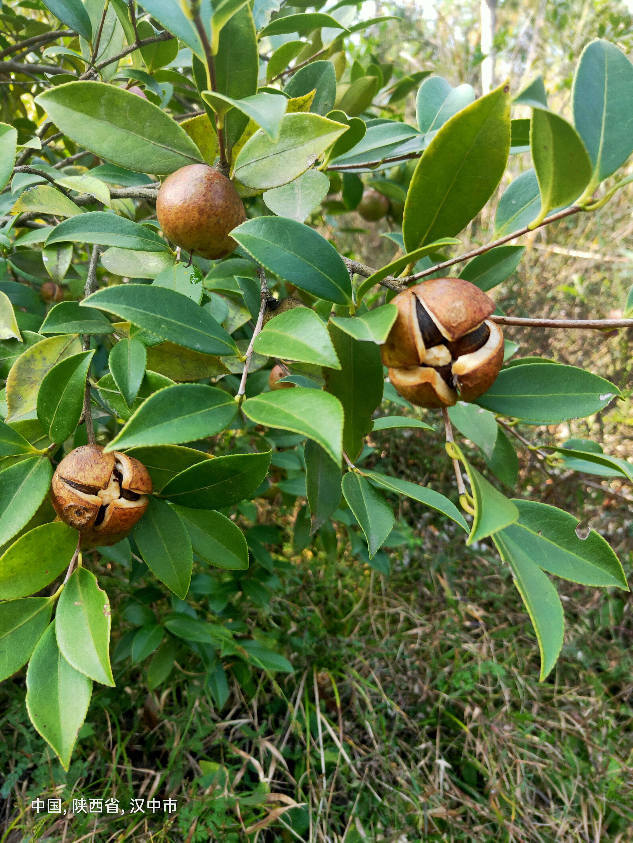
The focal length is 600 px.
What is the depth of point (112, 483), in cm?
20.7
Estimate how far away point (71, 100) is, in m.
0.19
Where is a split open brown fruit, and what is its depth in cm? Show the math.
Pixel: (443, 344)
Edge pixels: (433, 406), (453, 278)
Apparent span = √((453 - 433)² + (406 - 278)²) = 130 px
Actual span ≈ 4.0 cm
Depth = focal length × actual span / apparent span = 600 × 4.0 / 130 = 18.5 cm
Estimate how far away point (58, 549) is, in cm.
21.4
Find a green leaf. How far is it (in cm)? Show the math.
Pixel: (458, 170)
Edge pixels: (407, 251), (509, 86)
Apparent span = √((509 - 407)² + (251 - 86)²) = 194 px
Actual span ≈ 6.0 cm
Depth = focal length × actual span / apparent span = 600 × 6.0 / 194 = 18.6 cm
